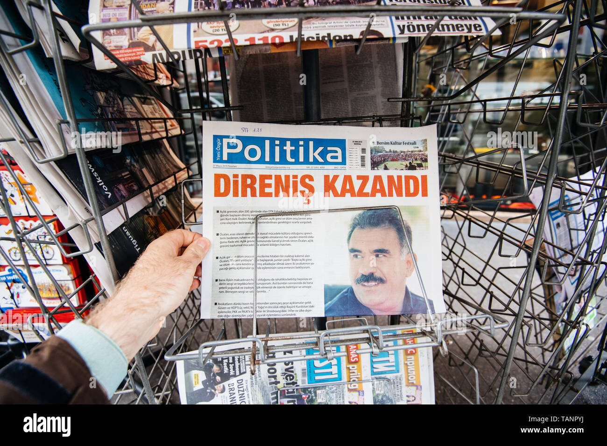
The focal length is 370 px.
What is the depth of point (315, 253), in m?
0.536
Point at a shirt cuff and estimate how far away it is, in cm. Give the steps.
Position in the image: (97, 353)
Endpoints: (70, 322), (121, 381)
Apparent size = √((121 - 70)² + (381 - 322)²) = 78 px
Real size ≈ 8.8 cm
Distance from the camera = focal length · real size / apparent size = 370 · 8.8 / 78 = 41.7 cm
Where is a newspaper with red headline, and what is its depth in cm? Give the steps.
Position in the image: (319, 219)
Endpoints: (202, 214), (439, 227)
Apparent size = √((439 - 202)² + (227 - 214)²) = 237 px
Real size ≈ 34.2 cm
Distance from the camera = focal length · real size / apparent size = 370 · 34.2 / 237 = 53.4 cm
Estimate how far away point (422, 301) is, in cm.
53.3
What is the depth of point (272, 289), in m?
0.526
